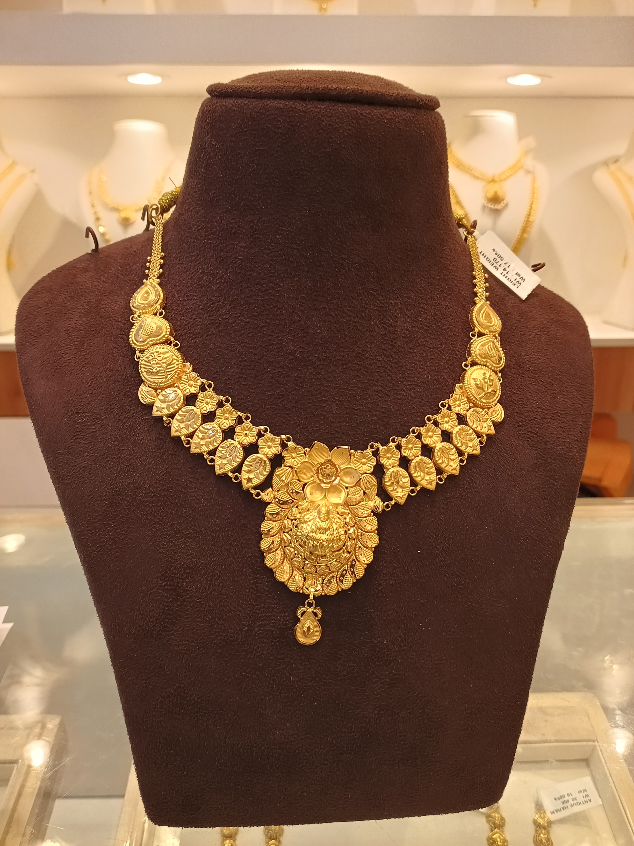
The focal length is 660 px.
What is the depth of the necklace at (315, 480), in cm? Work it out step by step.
Endpoints: (176, 188), (315, 642)
True size: about 20.9 cm
Size in pixels = sqrt((315 - 176)^2 + (642 - 188)^2) = 475 px
Distance = focal length * true size / size in pixels = 660 * 20.9 / 475 = 29.0 cm
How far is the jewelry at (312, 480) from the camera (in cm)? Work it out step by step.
Endpoints: (175, 188), (312, 643)
True size: about 20.9 cm
Size in pixels = sqrt((312 - 175)^2 + (643 - 188)^2) = 475 px
Distance = focal length * true size / size in pixels = 660 * 20.9 / 475 = 29.0 cm
